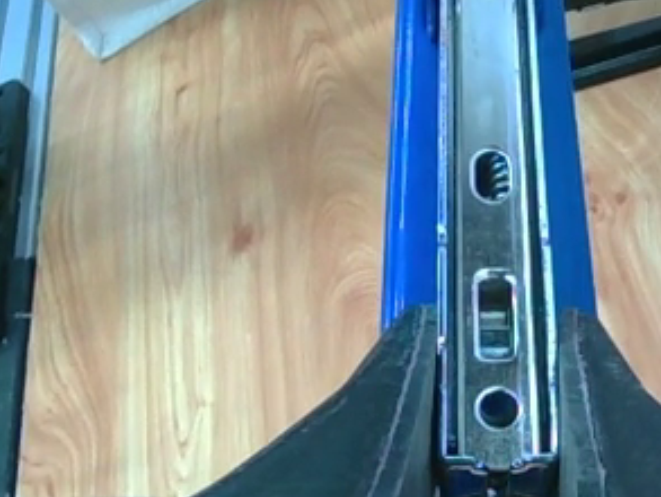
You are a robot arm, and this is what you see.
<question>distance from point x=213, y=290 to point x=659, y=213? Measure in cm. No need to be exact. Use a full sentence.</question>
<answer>The direct distance between point x=213, y=290 and point x=659, y=213 works out to 20 centimetres.</answer>
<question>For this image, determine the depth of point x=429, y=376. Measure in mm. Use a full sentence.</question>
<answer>The camera is separated from point x=429, y=376 by 115 millimetres.</answer>
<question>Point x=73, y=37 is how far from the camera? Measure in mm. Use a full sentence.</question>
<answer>Point x=73, y=37 lies at roughly 643 millimetres from the camera.</answer>
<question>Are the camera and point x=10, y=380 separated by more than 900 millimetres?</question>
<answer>no</answer>
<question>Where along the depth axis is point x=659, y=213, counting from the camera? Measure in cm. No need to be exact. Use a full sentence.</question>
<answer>Looking through the camera, point x=659, y=213 is about 36 centimetres away.</answer>
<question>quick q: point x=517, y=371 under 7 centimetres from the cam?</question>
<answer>no</answer>
